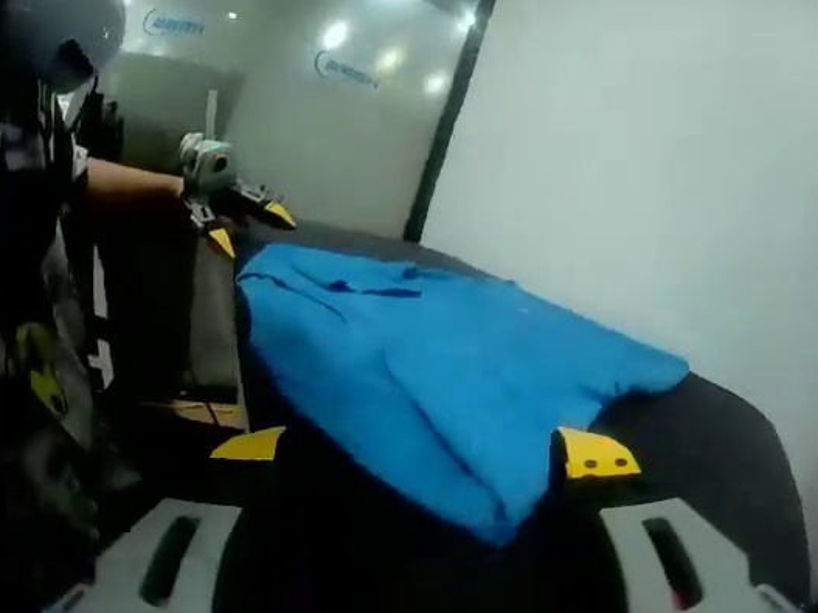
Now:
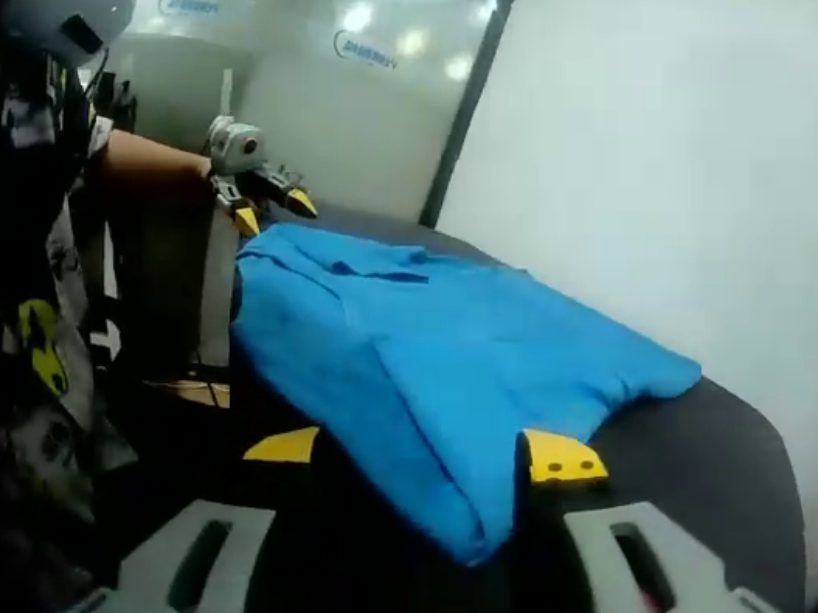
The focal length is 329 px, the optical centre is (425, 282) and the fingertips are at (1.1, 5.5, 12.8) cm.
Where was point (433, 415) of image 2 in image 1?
[450, 419]
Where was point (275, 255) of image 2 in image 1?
[275, 275]
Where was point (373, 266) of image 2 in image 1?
[369, 283]
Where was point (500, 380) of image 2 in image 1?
[503, 384]
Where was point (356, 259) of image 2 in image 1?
[352, 277]
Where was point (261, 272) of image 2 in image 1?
[264, 292]
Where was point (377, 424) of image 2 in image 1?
[391, 429]
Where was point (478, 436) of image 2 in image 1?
[492, 434]
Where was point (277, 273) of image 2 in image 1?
[279, 293]
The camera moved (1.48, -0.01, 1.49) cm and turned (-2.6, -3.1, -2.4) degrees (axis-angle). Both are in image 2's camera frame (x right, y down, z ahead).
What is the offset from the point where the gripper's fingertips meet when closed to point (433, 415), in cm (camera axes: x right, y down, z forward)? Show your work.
In image 1: (450, 419)
Lens distortion: small
Without the rotation = (450, 419) rotated by (2.6, 3.1, 2.4) degrees = (462, 404)
Shift in x = 462 - 433 = 29 px
Pixels from centre = 462 - 425 = 37 px
Depth = (focal length * move right - pixels from centre * move ahead) / shift = (329 * 1.48 - 37 * 1.49) / 29 = (486.92 - 55.13) / 29 = 431.79 / 29 = 14.9 cm
Right of the camera ~ 0.4 cm
Down from the camera ~ 6.4 cm
From the fingertips = (right, down, depth) - fingertips = (0.4, 6.4, 14.9) - (1.1, 5.5, 12.8) = (-0.7, 0.9, 2.1) cm
Between the fingers? no
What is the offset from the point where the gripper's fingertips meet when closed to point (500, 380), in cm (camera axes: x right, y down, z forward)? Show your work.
In image 1: (503, 384)
Lens distortion: small
Without the rotation = (503, 384) rotated by (2.6, 3.1, 2.4) degrees = (517, 373)
Shift in x = 517 - 500 = 17 px
Pixels from centre = 517 - 425 = 92 px
Depth = (focal length * move right - pixels from centre * move ahead) / shift = (329 * 1.48 - 92 * 1.49) / 17 = (486.92 - 137.08) / 17 = 349.84 / 17 = 20.6 cm
Right of the camera ~ 4.9 cm
Down from the camera ~ 6.5 cm
From the fingertips = (right, down, depth) - fingertips = (4.9, 6.5, 20.6) - (1.1, 5.5, 12.8) = (3.8, 1.0, 7.8) cm
Between the fingers? no
